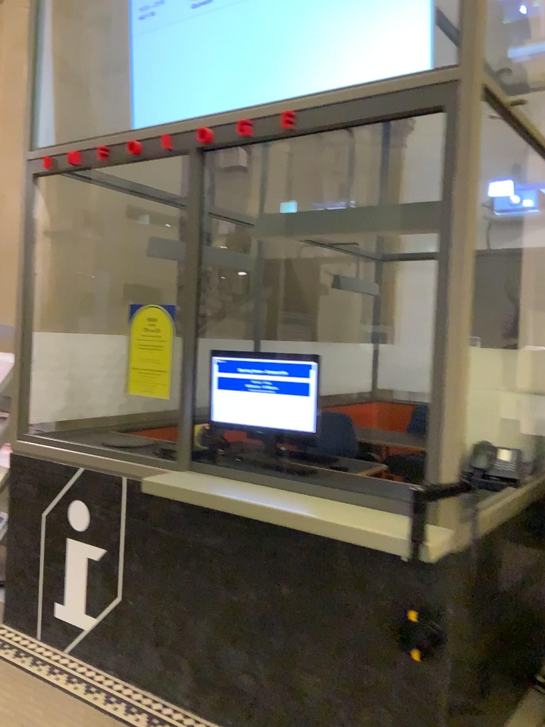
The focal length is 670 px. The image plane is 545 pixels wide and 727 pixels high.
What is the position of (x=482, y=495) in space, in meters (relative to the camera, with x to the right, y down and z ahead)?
(0.74, 0.47, 2.42)

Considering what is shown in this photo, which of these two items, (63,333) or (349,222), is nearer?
(349,222)

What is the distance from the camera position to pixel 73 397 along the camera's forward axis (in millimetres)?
3947

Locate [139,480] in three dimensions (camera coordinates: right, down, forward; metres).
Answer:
(-0.56, 0.49, 2.84)

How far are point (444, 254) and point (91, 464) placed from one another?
190 centimetres

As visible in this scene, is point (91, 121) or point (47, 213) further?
point (91, 121)

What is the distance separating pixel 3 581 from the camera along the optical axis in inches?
145

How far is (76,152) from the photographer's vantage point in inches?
130

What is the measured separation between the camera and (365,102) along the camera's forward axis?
2403 mm

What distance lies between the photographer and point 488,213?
282 centimetres

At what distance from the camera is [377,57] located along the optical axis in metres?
2.84

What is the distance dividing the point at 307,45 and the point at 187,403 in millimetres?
1714

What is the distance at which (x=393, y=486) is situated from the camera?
259 cm

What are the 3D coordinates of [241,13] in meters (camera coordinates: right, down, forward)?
(-0.15, -1.71, 3.23)

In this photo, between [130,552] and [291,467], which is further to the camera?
[130,552]

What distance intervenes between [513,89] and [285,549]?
212cm

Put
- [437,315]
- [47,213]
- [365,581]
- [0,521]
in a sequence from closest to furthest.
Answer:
[437,315]
[365,581]
[47,213]
[0,521]

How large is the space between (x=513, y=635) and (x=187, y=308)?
201cm

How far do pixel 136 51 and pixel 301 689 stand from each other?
3.23m

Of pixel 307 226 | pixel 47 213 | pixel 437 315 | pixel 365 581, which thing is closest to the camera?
pixel 437 315

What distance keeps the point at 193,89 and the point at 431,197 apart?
4.94 ft

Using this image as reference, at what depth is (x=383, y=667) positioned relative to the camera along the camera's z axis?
238 centimetres

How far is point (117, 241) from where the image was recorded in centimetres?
449
